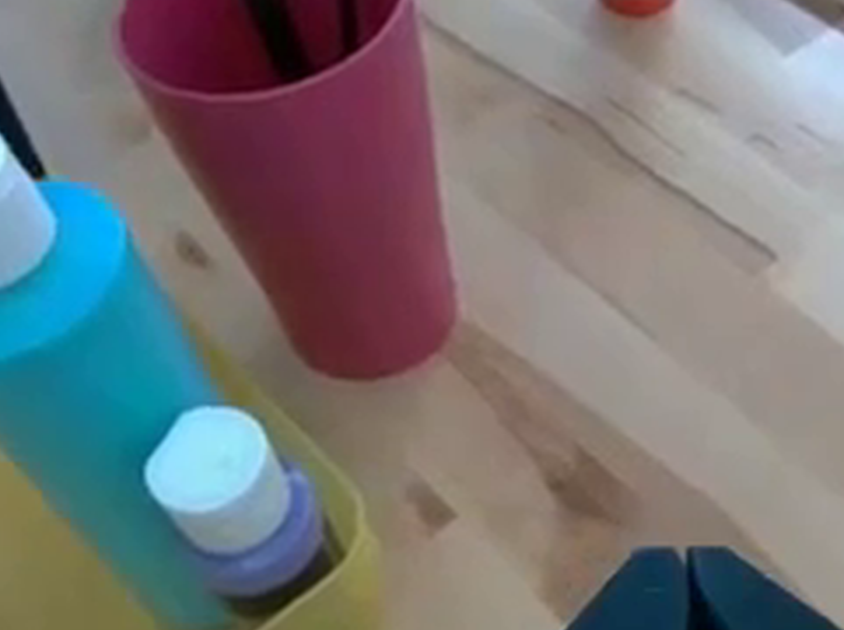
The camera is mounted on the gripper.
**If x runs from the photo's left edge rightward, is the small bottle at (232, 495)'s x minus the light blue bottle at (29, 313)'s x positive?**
Yes.

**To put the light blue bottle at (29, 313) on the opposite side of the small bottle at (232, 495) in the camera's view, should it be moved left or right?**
Right.

